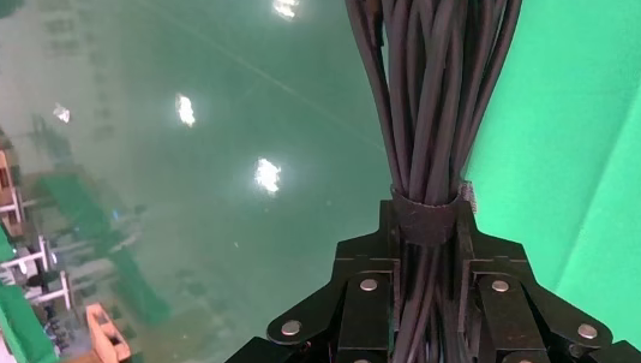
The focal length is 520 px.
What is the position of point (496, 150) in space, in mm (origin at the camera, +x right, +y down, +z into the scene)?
(154, -27, 441)

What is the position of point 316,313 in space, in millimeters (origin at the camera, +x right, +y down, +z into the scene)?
(-1, 29, 115)

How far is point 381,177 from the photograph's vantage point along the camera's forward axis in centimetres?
56.4

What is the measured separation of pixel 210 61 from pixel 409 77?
0.680 meters

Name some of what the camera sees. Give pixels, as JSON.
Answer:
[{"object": "data cable", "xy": [427, 71]}]

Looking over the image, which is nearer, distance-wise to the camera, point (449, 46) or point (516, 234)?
point (449, 46)

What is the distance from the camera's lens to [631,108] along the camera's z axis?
346 mm

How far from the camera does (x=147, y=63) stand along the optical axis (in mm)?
937

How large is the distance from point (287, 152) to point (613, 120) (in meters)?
0.418

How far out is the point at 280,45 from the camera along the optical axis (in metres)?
0.641

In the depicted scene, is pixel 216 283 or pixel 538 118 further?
pixel 216 283

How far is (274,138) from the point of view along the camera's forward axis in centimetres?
70.4

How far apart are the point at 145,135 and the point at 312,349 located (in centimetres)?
98.2

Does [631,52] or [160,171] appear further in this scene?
[160,171]

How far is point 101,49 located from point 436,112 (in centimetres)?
107.2

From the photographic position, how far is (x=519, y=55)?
0.403 metres

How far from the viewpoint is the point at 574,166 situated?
389 mm

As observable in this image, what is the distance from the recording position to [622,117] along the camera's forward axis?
35.3 centimetres
